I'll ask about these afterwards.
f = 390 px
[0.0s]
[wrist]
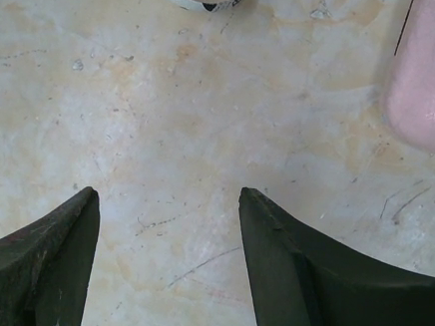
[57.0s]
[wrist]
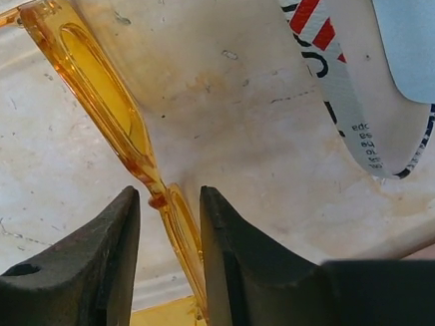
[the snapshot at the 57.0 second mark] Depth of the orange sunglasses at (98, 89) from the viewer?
About 0.119 metres.
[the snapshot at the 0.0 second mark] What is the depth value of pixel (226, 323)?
Roughly 0.254 metres.
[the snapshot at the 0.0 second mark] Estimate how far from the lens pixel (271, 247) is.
I'd say 0.103 metres.
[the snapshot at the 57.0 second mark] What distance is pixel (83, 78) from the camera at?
0.111 metres or so.
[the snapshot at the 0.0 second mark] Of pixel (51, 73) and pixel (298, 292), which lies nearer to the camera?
pixel (298, 292)
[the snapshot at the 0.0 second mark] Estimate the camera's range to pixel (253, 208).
Pixel (253, 208) sits about 0.126 metres away.
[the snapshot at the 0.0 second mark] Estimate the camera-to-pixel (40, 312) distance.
About 0.081 metres.
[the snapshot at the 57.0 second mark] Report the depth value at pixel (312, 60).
About 0.106 metres.
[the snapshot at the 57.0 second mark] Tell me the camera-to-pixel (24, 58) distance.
It's 0.143 metres away.
